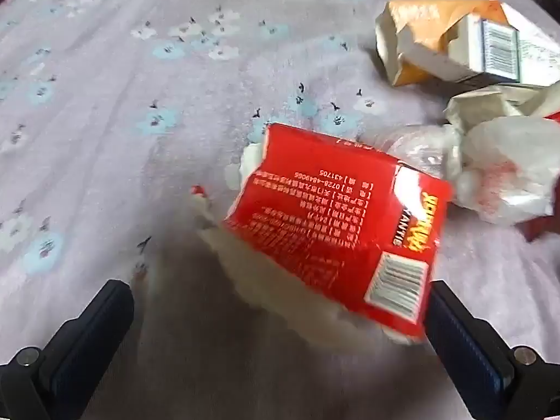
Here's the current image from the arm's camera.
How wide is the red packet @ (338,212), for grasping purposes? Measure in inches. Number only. 3.3
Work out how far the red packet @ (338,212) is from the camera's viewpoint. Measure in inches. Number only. 5.1
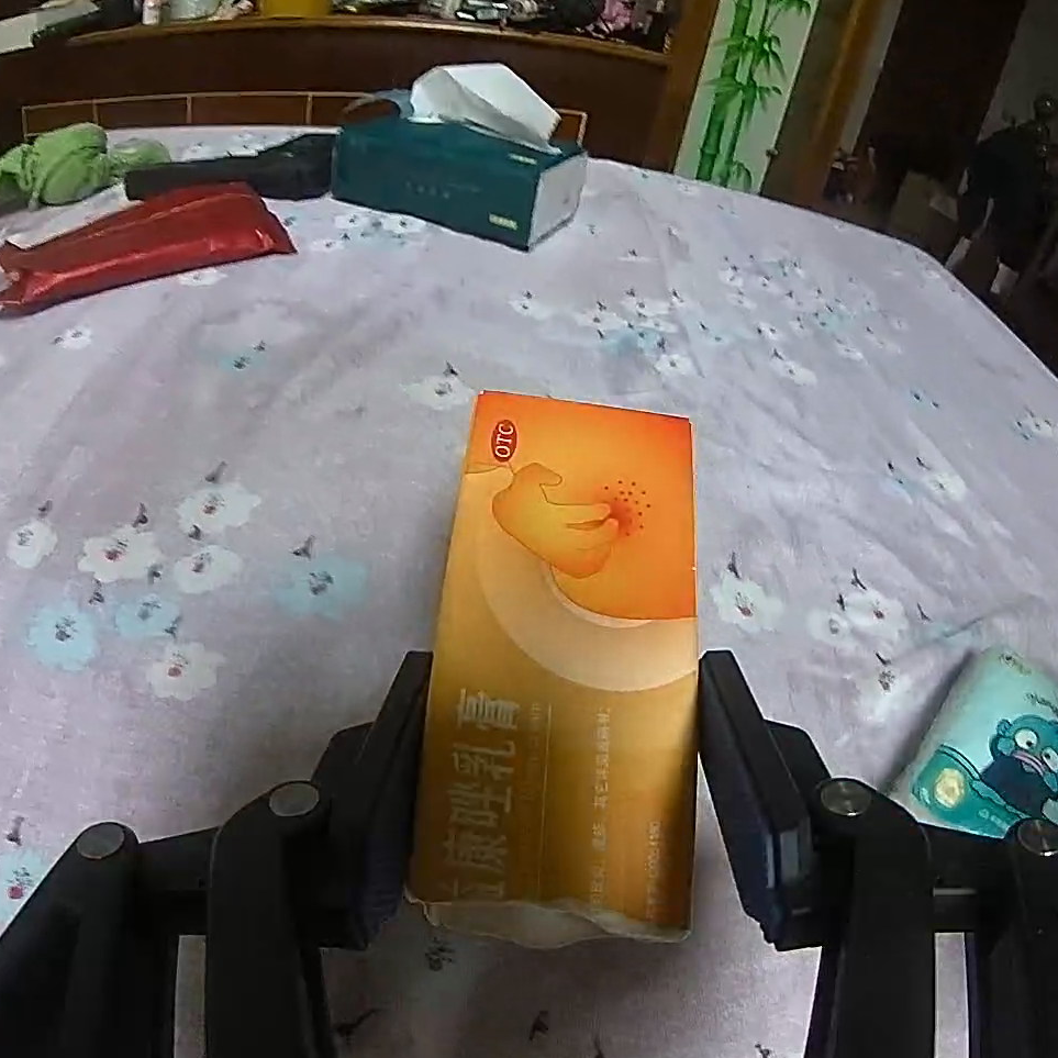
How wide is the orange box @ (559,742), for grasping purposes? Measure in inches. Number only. 1.7
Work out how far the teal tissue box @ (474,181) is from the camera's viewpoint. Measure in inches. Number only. 14.3
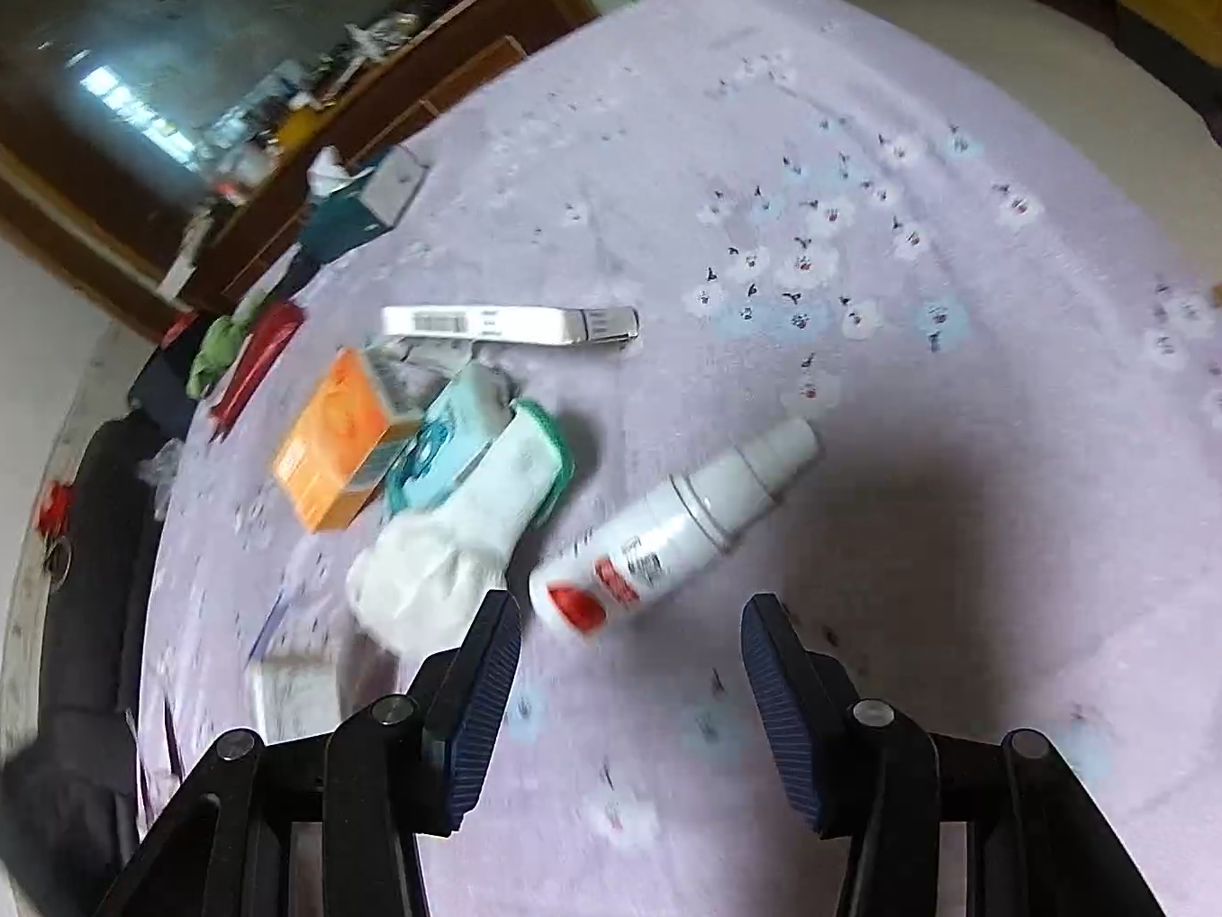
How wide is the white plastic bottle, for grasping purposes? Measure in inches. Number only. 1.0
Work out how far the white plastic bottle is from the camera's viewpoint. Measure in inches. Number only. 6.1
